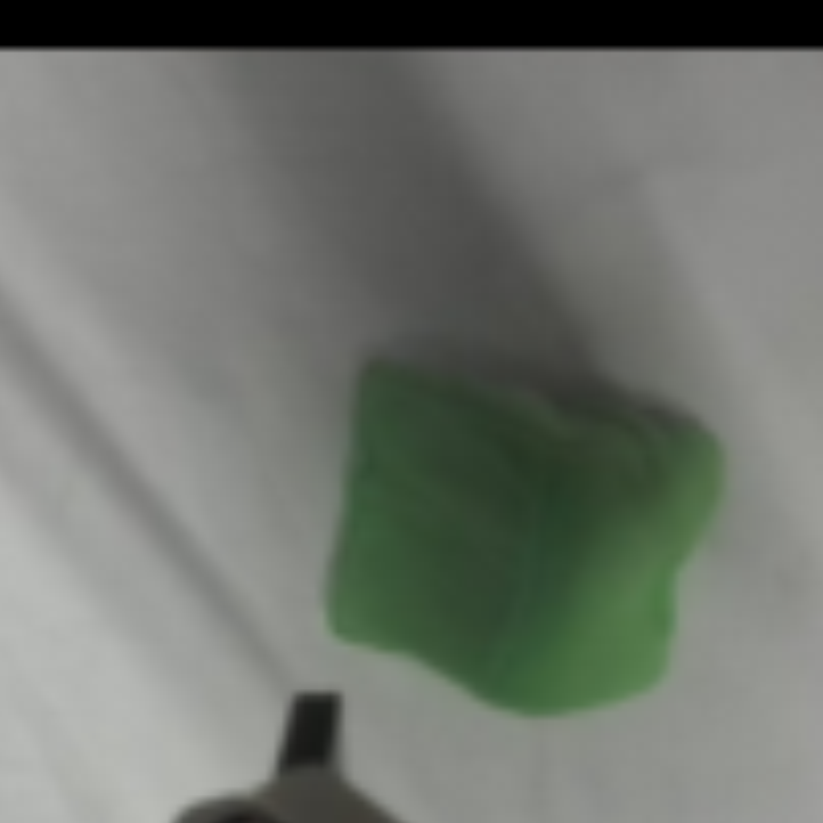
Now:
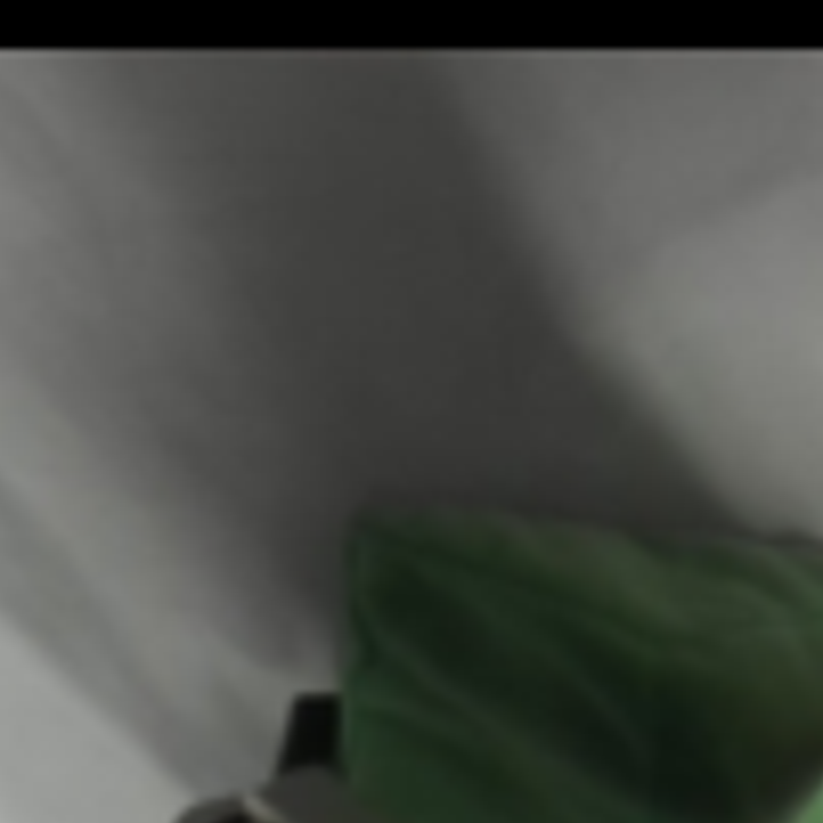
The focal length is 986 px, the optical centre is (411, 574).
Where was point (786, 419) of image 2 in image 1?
[653, 319]
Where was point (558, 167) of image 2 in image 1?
[512, 136]
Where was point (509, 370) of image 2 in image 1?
[472, 270]
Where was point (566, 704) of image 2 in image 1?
[485, 468]
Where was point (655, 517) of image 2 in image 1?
[563, 380]
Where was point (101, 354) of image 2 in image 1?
[204, 235]
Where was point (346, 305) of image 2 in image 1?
[368, 216]
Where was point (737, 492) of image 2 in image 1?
[619, 368]
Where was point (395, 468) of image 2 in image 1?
[391, 331]
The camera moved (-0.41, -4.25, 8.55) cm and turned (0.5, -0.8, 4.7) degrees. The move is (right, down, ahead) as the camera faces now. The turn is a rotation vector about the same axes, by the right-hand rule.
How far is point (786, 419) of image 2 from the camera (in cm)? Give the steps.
In image 1: (653, 319)
Lens distortion: small
With the camera's turn undone = (653, 319) rotated by (-0.5, 0.8, -4.7) degrees = (646, 308)
Parallax in x = 646 - 786 = -140 px
Pixels from centre = 646 - 411 = 235 px
Depth = (focal length · move right - pixels from centre · move ahead) / parallax = (986 · (-0.41) - 235 · 8.55) / (-140) = (-404.26 - 2009.25) / (-140) = -2413.51 / (-140) = 17.2 cm
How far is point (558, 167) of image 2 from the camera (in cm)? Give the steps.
In image 1: (512, 136)
Lens distortion: small
With the camera's turn undone = (512, 136) rotated by (-0.5, 0.8, -4.7) degrees = (490, 138)
Parallax in x = 490 - 558 = -68 px
Pixels from centre = 490 - 411 = 79 px
Depth = (focal length · move right - pixels from centre · move ahead) / parallax = (986 · (-0.41) - 79 · 8.55) / (-68) = (-404.26 - 675.45) / (-68) = -1079.71 / (-68) = 15.9 cm
